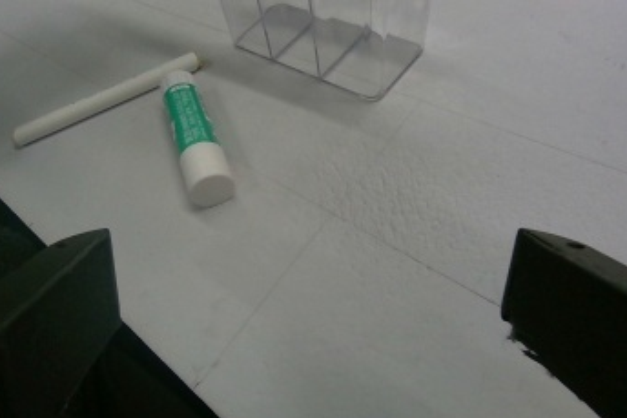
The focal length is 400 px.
distance the glue stick near (210, 185) and the white stick near (62, 117)
The real-world distance between the glue stick near (210, 185) and the white stick near (62, 117) is approximately 147 millimeters.
Measure the width of the glue stick near (210, 185) from the image.
The estimated width of the glue stick near (210, 185) is 22 millimeters.
